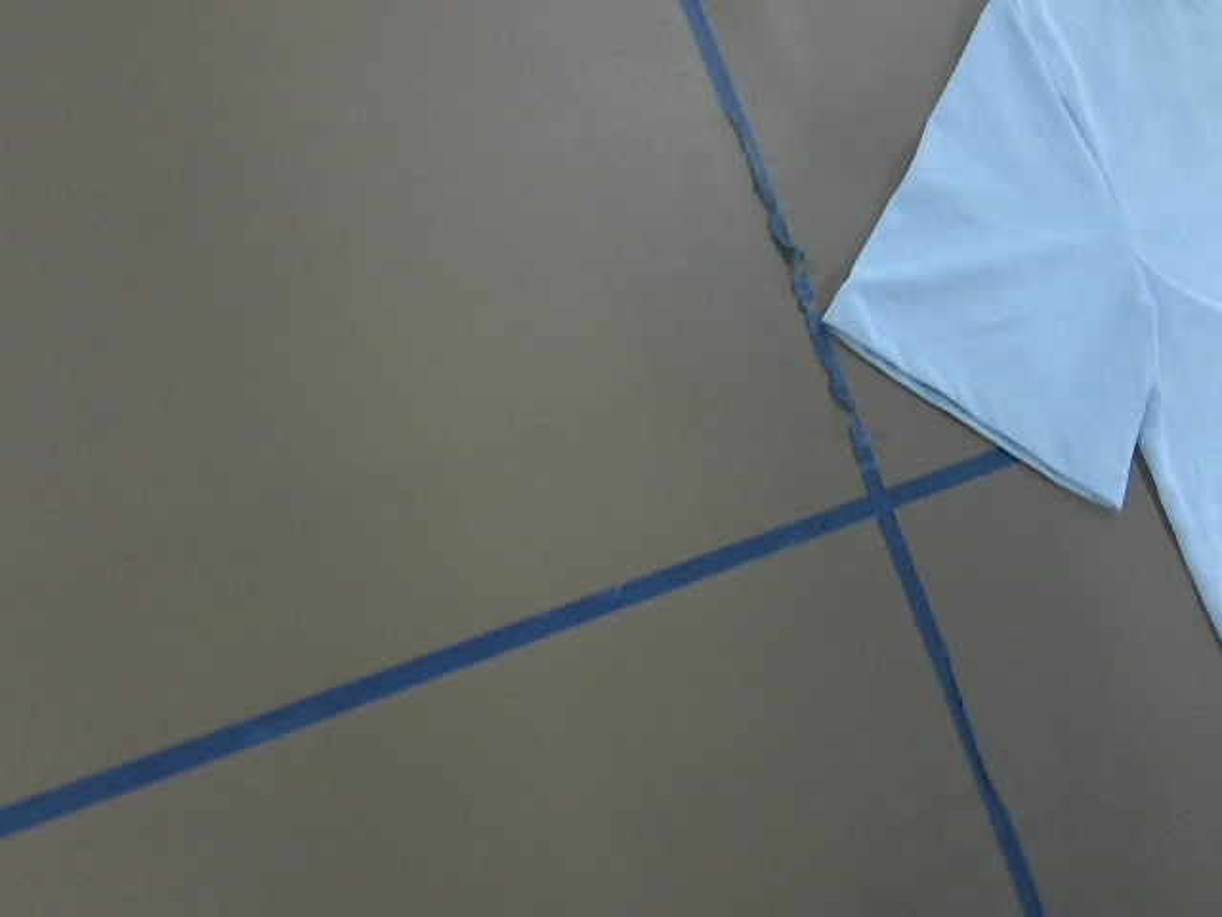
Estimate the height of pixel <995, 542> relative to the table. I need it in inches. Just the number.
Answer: 0.0
